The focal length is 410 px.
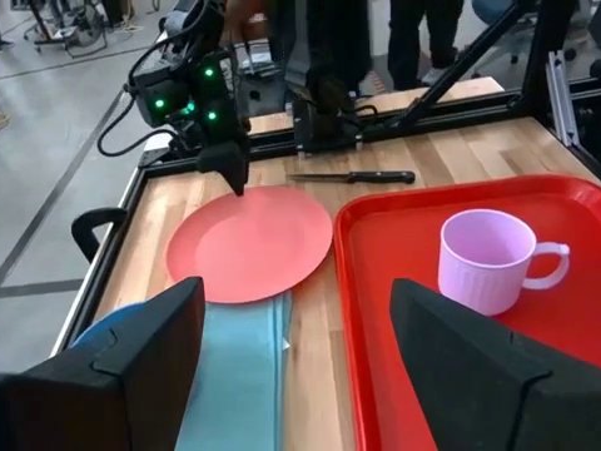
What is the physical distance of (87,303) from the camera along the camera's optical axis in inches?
21.70

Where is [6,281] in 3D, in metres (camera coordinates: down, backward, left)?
(0.283, -1.926, 1.492)

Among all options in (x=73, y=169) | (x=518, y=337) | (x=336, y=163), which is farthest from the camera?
(x=73, y=169)

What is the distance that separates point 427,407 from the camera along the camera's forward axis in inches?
3.57

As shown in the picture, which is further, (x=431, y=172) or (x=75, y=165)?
(x=75, y=165)

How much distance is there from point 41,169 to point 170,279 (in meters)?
2.812

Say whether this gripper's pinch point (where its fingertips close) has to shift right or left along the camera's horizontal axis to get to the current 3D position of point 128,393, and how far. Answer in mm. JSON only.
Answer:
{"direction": "left", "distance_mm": 28}

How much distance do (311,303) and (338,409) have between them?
139mm

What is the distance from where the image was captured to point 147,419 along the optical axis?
0.223ft

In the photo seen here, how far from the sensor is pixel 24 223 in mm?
2295

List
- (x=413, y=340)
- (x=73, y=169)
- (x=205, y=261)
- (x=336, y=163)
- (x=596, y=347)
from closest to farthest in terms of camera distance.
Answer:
1. (x=413, y=340)
2. (x=596, y=347)
3. (x=205, y=261)
4. (x=336, y=163)
5. (x=73, y=169)

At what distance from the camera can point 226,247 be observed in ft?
2.044

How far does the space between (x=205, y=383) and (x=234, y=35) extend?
476 millimetres

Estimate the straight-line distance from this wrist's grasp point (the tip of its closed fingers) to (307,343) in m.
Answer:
0.387

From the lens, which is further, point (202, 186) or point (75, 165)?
point (75, 165)

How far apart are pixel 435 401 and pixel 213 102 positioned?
1.842 feet

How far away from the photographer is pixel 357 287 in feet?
1.728

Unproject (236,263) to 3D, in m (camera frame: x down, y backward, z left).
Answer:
(0.056, -0.593, 0.096)

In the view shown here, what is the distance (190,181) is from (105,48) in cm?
507.0

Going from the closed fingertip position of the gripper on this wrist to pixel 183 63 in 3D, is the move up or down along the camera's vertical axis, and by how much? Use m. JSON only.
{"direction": "up", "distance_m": 0.239}

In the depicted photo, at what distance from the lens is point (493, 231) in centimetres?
50.1

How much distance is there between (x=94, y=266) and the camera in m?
0.609

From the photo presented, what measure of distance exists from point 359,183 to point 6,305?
6.275 ft

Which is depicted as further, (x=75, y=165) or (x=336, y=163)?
(x=75, y=165)

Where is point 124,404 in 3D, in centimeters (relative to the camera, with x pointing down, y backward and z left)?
(2.7, -5.9, 2.7)

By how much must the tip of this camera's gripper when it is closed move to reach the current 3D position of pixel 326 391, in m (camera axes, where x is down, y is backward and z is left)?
(0.156, -0.322, -0.026)

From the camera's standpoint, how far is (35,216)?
2346 mm
